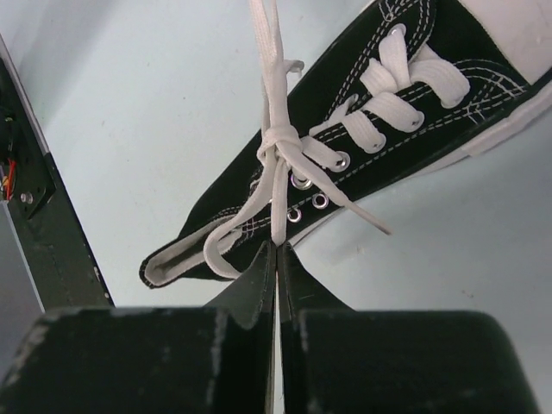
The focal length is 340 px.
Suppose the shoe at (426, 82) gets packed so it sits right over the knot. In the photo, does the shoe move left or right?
Left

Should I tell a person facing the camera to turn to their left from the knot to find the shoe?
Yes

